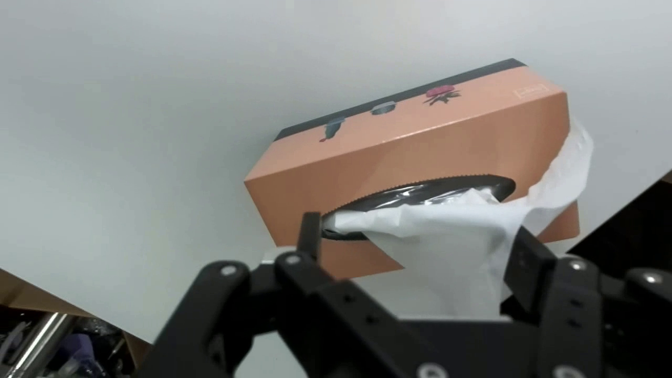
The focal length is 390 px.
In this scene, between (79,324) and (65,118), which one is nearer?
(65,118)

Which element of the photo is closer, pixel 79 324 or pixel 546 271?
pixel 546 271

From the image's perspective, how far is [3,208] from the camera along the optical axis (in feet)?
1.68

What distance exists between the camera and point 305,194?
301mm

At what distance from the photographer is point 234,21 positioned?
0.37 m

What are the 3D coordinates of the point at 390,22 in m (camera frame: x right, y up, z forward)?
(0.048, 0.154, 0.352)

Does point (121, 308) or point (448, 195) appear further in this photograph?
point (121, 308)

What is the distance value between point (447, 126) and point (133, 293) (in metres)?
0.52

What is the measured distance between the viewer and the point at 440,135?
266 millimetres

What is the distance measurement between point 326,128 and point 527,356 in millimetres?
286

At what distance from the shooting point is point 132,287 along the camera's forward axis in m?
0.56

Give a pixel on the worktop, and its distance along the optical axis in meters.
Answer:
(130, 130), 0.434 meters

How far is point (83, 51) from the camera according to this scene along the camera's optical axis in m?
0.40

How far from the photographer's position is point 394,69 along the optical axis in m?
0.37

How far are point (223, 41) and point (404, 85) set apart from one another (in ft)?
0.60

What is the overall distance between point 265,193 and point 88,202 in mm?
321

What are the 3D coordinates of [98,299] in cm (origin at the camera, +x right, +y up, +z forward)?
(-35.9, -16.4, 57.9)

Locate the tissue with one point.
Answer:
[445,250]

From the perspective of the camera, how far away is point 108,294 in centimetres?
56.9
